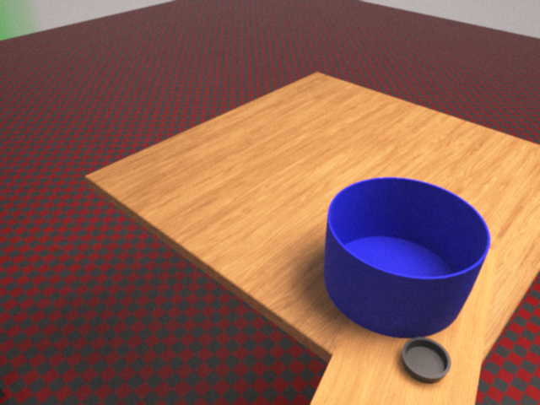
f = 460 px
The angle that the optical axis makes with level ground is 37 deg.
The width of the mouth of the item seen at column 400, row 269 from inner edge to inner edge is 24.3 centimetres.
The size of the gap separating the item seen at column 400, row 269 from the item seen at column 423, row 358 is 1.0 centimetres.
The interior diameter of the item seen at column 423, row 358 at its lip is 6.0 centimetres.
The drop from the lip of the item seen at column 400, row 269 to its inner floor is 13.5 centimetres.
